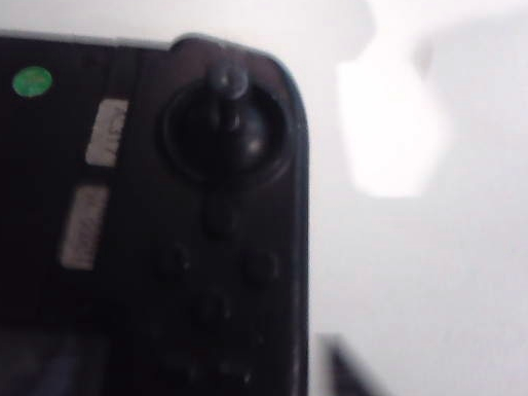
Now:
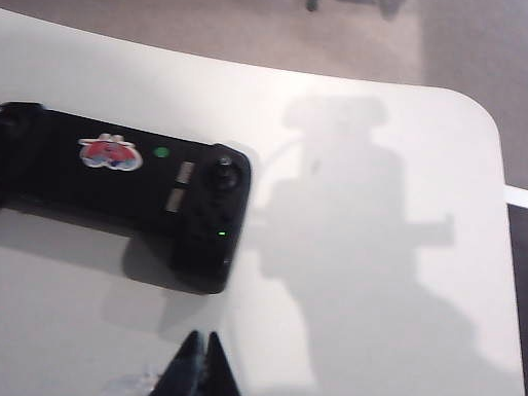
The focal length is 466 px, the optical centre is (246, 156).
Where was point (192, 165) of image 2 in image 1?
[123, 107]
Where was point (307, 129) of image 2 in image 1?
out of view
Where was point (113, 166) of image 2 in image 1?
out of view
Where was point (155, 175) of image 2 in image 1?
[18, 153]
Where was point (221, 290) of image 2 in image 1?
out of view
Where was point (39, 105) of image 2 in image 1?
out of view
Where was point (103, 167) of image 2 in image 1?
out of view
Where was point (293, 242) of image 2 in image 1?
[426, 270]
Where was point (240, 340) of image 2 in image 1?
out of view
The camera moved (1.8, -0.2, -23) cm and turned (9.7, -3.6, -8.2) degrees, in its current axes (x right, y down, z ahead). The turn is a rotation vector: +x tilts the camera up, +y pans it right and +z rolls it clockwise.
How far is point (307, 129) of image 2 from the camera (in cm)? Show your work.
Match in image 1: out of view, so can't triangulate
Depth ~ 42.2 cm
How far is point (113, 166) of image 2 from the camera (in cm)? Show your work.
Match in image 1: out of view, so can't triangulate
Depth ~ 35.3 cm
